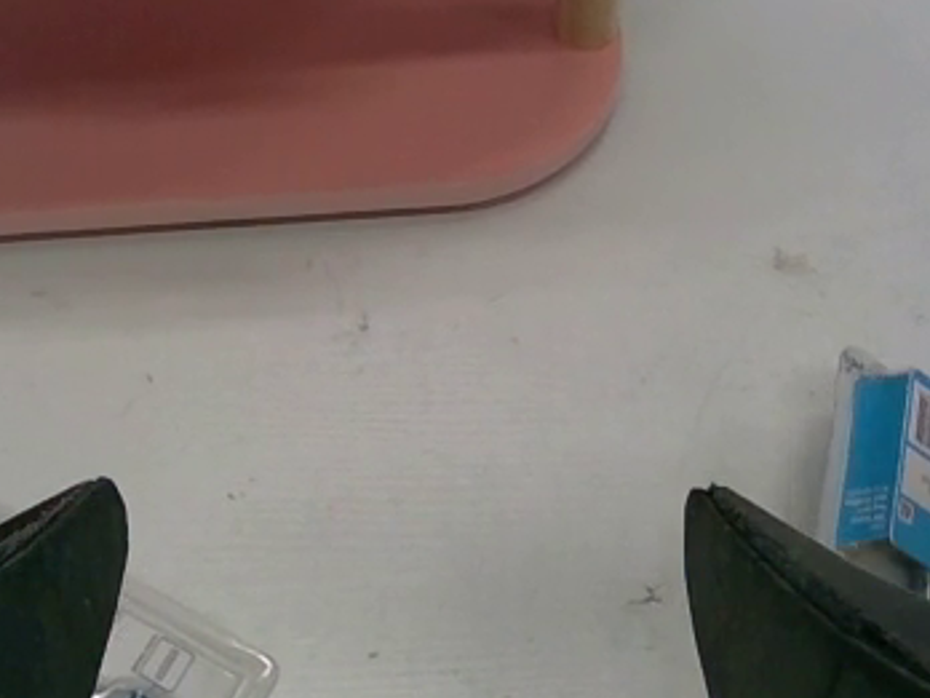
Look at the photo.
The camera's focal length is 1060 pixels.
Q: remaining TCP advance to the small blister pack near (177, 696), in centimeters? Digits only.
A: 7.3
Q: Lateral offset, tool tip to the small blister pack near (177, 696), in centimeters? Digits only. Positive means left.
A: 9.5
